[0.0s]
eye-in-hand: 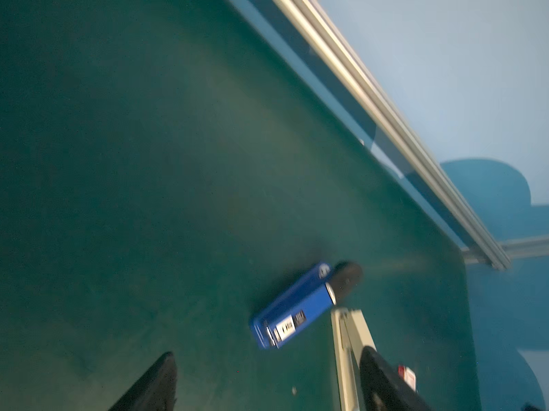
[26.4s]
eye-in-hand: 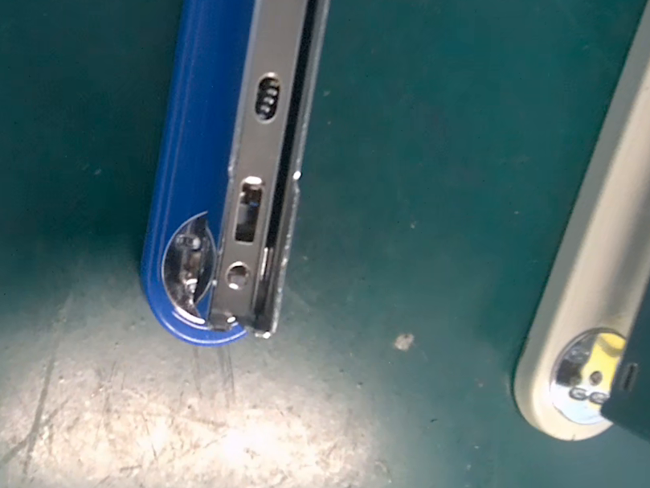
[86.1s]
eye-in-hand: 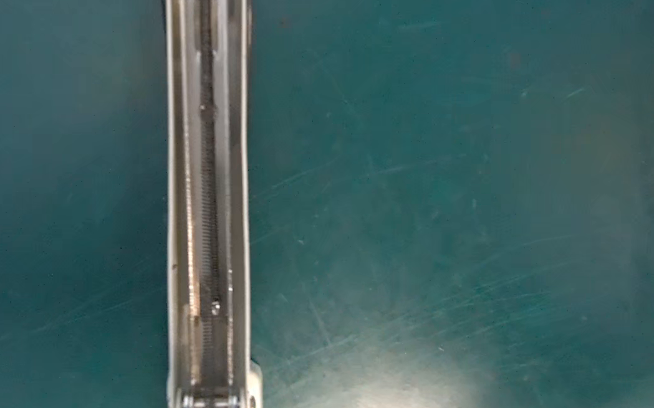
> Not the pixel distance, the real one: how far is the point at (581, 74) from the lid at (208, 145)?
13 cm
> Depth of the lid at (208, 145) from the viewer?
13 cm
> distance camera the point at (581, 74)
17 cm
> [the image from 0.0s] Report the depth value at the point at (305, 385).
27 cm
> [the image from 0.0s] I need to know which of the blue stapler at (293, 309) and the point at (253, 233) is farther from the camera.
the point at (253, 233)
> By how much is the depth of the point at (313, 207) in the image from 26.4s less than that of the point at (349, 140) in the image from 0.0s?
32 cm
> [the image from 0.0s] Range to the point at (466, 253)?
74 cm
